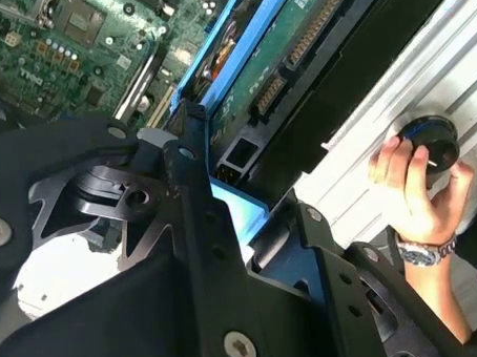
In camera coordinates, the square chip at (80, 22) has a depth of 16.6 inches.
A grasp on the square chip at (80, 22) requires a jaw opening of about 1.7 inches.
